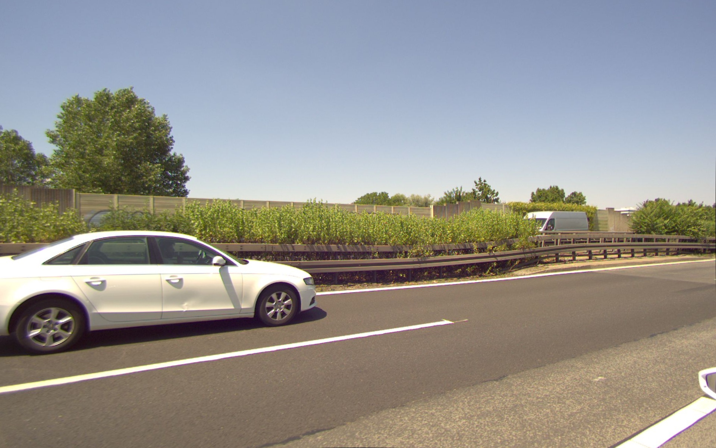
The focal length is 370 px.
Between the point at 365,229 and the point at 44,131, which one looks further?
the point at 44,131

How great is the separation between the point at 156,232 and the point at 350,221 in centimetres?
497

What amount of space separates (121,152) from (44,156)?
383 inches

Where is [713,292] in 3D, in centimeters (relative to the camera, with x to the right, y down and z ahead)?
(863, 154, 900)

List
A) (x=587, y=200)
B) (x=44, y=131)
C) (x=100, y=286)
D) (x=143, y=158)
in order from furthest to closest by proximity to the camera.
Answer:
(x=587, y=200) → (x=143, y=158) → (x=44, y=131) → (x=100, y=286)

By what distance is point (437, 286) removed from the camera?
9657 mm

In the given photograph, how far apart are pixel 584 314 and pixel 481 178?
4919cm

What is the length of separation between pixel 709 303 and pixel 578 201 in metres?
51.9

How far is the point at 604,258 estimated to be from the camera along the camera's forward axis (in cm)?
1666

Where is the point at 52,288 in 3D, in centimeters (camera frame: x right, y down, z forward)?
(-368, 70, 437)

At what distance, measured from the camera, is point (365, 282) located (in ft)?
34.4

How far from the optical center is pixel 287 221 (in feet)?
32.4

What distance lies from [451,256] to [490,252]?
6.21 ft

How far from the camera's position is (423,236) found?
12.1 m

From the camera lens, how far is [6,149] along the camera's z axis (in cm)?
3145

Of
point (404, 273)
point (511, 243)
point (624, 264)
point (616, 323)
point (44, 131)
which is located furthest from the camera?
point (44, 131)

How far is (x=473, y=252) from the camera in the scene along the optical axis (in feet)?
42.1

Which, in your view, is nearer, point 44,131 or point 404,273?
point 404,273

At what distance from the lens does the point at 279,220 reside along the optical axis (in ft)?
32.1

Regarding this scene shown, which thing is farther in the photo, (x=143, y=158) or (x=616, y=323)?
(x=143, y=158)

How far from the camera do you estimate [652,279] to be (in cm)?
1133

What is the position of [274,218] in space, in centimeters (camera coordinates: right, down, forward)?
(-228, -21, 967)

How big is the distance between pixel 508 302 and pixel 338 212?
5250 millimetres
